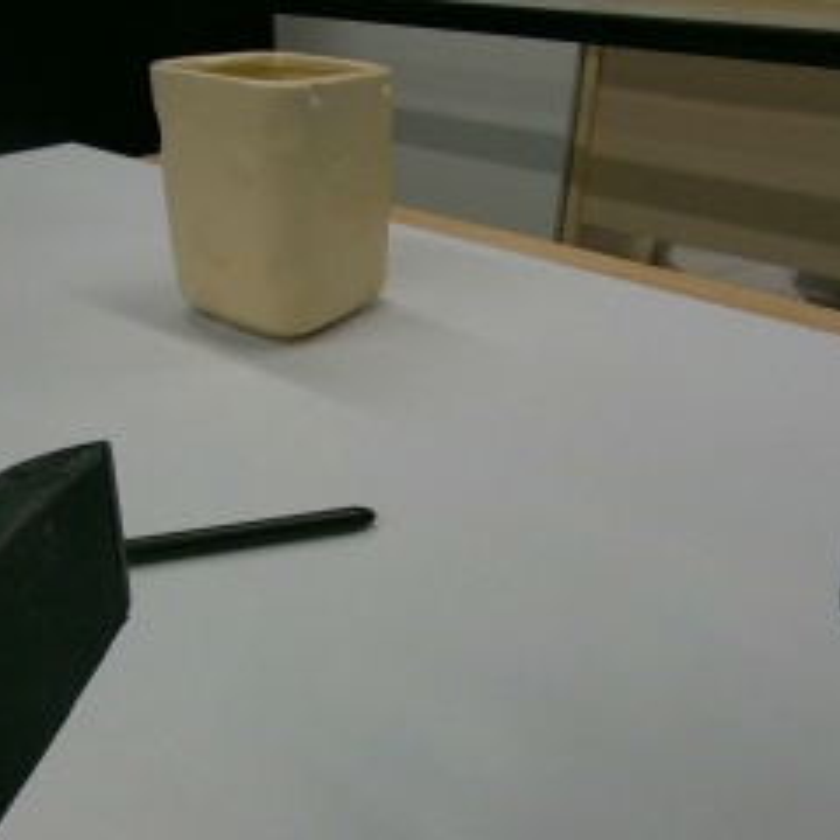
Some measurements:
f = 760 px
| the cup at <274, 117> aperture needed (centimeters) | 10 |
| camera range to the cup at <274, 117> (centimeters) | 28 |
